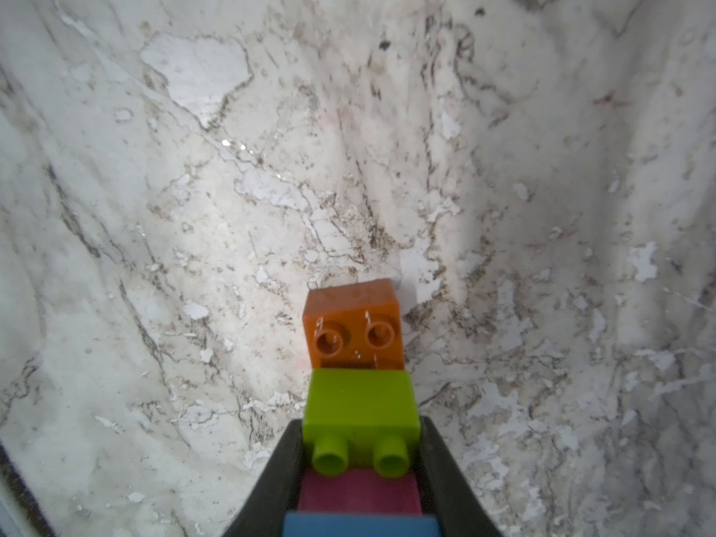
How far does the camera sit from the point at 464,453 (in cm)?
14.4

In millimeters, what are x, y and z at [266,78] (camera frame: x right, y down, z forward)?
(-28, -54, 91)

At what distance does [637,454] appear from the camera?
15.0cm

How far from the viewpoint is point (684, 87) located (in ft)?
0.323

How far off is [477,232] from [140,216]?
11.8cm

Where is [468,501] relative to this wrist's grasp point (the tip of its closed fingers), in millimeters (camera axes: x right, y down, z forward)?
(25, -3, -29)

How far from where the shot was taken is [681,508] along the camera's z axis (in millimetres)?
165

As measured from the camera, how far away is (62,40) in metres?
0.085

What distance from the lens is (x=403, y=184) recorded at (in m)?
0.103

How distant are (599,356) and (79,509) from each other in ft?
0.816

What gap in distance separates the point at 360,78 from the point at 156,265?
0.302 feet

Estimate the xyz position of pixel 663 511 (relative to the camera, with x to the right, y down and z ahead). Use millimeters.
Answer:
(163, 121, 165)

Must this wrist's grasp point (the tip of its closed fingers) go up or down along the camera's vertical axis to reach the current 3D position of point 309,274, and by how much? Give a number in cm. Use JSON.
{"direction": "up", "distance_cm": 4.8}

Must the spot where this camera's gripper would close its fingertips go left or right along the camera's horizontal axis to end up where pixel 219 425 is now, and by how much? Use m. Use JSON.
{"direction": "left", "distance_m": 0.060}

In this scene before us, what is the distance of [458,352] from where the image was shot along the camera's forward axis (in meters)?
0.126

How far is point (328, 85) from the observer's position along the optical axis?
3.64 inches

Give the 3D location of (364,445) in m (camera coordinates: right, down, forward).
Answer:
(0.002, 0.045, 0.083)

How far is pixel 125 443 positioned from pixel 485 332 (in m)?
0.163

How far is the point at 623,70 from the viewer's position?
0.314 feet

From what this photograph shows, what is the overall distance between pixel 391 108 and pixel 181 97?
2.57 inches

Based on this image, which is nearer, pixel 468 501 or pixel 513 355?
pixel 468 501

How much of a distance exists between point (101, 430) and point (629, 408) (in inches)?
9.31

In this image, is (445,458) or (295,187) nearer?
(445,458)

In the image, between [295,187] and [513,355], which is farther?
[513,355]

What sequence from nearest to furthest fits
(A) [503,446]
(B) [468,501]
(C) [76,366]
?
(B) [468,501] < (C) [76,366] < (A) [503,446]

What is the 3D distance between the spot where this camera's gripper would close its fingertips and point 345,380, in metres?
0.017

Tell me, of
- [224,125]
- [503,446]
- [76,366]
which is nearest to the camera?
[224,125]
